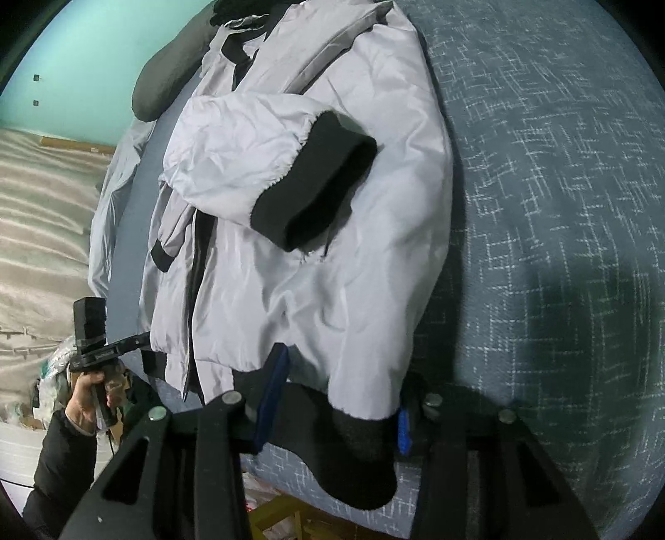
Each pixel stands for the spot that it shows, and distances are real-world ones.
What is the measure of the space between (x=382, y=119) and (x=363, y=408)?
0.156m

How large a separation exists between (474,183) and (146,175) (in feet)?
3.221

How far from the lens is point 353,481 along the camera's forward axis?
87mm

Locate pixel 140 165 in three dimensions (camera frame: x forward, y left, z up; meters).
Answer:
(0.813, 0.861, 0.546)

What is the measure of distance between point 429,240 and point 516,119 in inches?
3.68

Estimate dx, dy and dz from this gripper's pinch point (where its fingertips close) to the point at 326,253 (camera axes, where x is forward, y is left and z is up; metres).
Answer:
(0.011, 0.004, 0.055)

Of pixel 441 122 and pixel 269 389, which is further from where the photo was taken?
pixel 441 122

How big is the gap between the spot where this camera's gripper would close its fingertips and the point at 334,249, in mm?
57

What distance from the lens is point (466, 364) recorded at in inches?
3.92

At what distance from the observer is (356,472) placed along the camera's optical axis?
88mm

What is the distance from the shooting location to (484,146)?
0.101m

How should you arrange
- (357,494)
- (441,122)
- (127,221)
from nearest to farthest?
1. (357,494)
2. (441,122)
3. (127,221)

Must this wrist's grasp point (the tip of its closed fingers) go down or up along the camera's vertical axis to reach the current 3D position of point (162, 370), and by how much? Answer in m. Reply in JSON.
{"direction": "down", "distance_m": 0.086}

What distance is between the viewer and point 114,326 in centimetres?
64.0

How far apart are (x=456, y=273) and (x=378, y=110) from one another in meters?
0.115

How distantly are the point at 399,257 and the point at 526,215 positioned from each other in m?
0.065

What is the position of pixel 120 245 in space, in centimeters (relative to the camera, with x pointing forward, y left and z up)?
(71.9, 80.4, 15.8)

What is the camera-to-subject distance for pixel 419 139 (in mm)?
109

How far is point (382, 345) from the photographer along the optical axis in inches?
3.54

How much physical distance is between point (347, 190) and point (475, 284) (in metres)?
0.084

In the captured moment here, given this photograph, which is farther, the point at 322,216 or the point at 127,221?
the point at 127,221

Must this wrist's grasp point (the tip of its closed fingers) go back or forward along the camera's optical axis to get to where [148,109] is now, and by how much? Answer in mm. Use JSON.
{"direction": "forward", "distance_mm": 586}

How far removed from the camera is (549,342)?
7.7 cm

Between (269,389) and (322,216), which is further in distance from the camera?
(322,216)

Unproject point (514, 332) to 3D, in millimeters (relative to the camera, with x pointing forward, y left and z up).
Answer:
(88, -77, -19)

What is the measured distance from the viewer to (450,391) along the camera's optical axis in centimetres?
10.2

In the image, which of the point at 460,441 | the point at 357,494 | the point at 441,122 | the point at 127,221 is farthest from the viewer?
the point at 127,221
